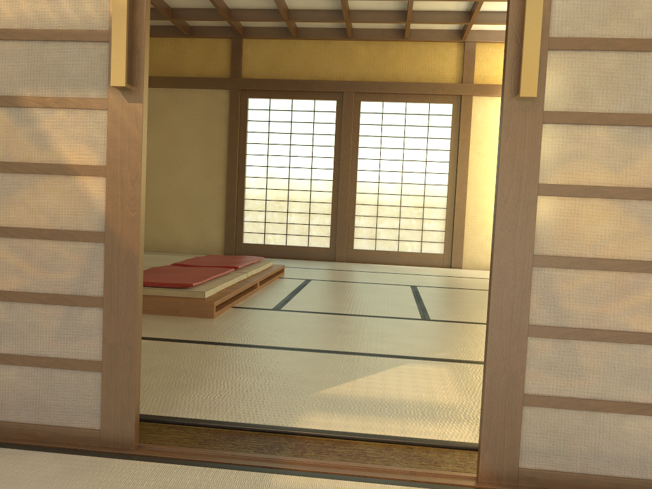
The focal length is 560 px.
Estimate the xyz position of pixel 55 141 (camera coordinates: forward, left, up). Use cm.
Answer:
(155, 74, 28)

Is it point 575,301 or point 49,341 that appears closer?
point 575,301

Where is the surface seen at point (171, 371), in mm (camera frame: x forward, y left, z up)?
(2309, 631, -519)

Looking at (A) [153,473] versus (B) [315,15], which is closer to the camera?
(A) [153,473]

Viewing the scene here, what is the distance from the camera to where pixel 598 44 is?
1384mm

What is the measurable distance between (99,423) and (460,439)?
42.1 inches

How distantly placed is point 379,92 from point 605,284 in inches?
245

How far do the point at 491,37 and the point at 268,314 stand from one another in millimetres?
5242

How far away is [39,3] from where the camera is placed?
153 cm

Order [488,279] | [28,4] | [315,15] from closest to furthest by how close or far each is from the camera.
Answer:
[28,4]
[488,279]
[315,15]

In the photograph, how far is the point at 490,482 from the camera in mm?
1469

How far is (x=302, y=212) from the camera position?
298 inches

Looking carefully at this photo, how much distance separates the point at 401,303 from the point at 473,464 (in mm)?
2714

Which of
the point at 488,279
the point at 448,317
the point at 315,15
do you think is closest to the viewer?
the point at 448,317

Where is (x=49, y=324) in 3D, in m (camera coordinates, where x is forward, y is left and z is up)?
(1.58, 0.77, -0.22)

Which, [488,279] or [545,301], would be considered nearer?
[545,301]

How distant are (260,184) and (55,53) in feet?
19.9

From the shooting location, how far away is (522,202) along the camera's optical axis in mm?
1421

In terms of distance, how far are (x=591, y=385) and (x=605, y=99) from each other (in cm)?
72

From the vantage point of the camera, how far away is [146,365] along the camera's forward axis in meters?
2.37

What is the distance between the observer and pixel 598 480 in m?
1.44

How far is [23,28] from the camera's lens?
154cm

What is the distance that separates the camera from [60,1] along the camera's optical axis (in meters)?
1.53
